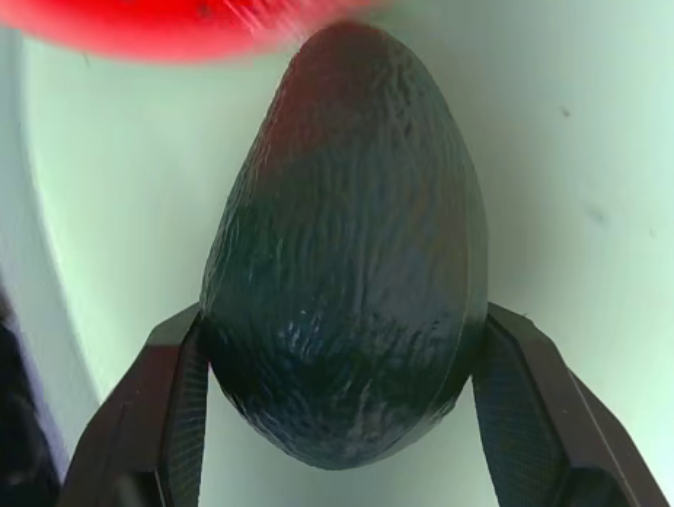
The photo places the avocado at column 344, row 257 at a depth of 9.6 centimetres.
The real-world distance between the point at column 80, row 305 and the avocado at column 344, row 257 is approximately 11.3 centimetres.
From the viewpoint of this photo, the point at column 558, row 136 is 14.7 centimetres away.
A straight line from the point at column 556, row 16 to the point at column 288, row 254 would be 9.9 centimetres long.
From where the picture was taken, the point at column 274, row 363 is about 10.2 centimetres away.
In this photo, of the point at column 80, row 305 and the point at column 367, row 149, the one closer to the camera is the point at column 367, row 149.
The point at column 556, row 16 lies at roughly 14.8 centimetres from the camera.
